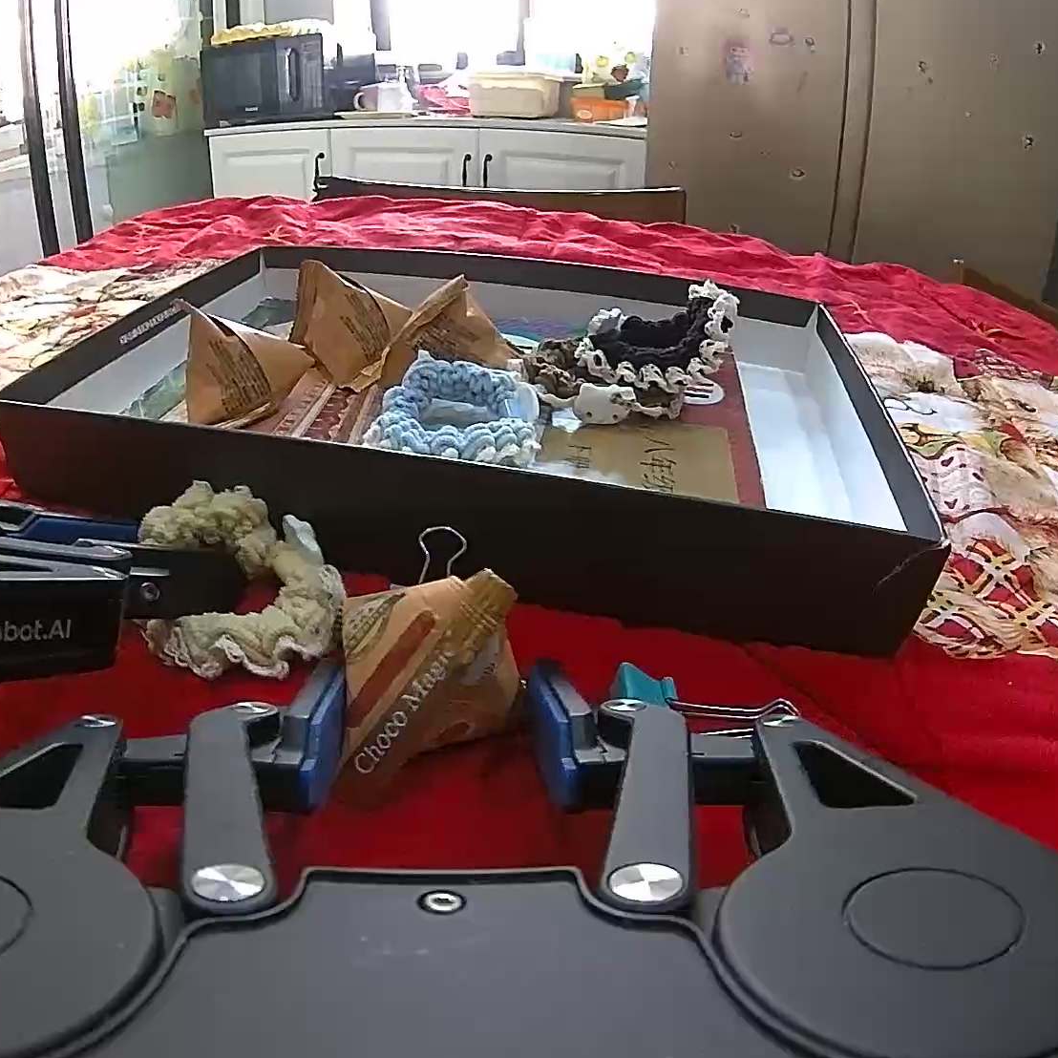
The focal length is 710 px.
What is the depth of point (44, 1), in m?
1.33
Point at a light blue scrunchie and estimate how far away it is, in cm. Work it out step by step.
Location: (404, 425)
Edge pixels: (384, 397), (531, 419)
Span in the image = sqrt((531 - 384)**2 + (419 - 397)**2) = 149 px
Actual span ~ 5.5 cm
Distance from the camera = focal length * actual span / span in the image = 710 * 5.5 / 149 = 26.2 cm
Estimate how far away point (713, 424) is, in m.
0.28
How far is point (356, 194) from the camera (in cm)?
82.5
